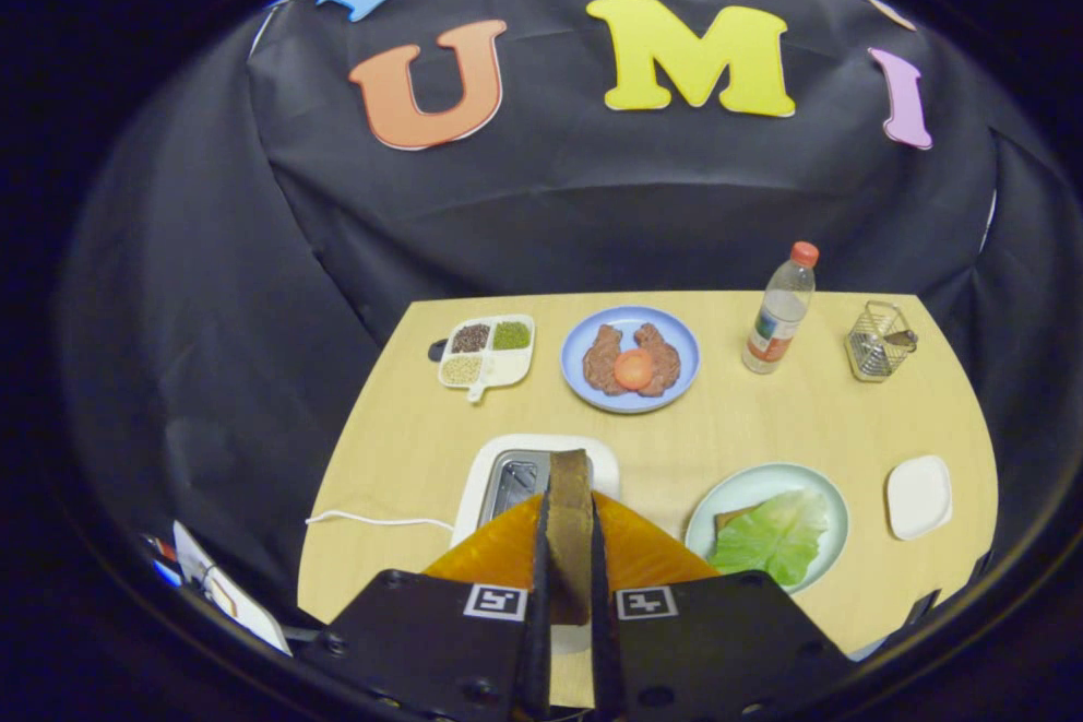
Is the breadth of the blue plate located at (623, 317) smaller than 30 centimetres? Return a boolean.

True

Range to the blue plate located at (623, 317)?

I'd estimate 58.3 centimetres.

